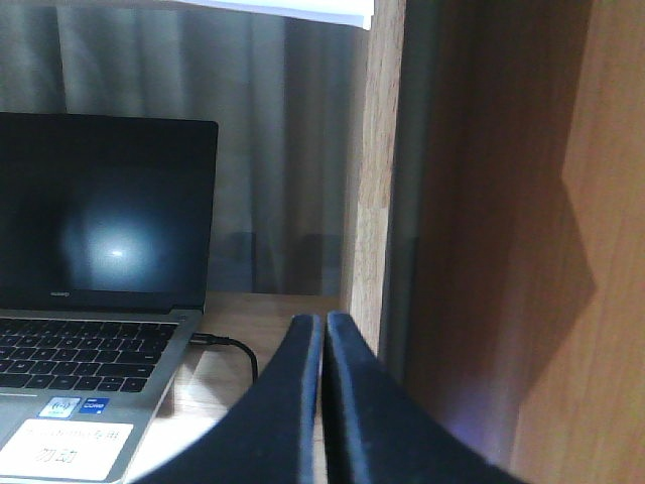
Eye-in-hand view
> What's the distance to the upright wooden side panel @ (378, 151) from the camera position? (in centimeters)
I'd say 27.2 cm.
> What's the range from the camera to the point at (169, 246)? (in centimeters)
Roughly 53.8 cm from the viewpoint.
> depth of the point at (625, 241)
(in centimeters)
About 32.1 cm.
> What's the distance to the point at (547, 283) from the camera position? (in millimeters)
The camera is 397 mm from the point at (547, 283).
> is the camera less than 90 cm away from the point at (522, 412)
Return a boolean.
true
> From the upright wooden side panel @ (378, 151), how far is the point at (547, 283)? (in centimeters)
roughly 21.4 cm
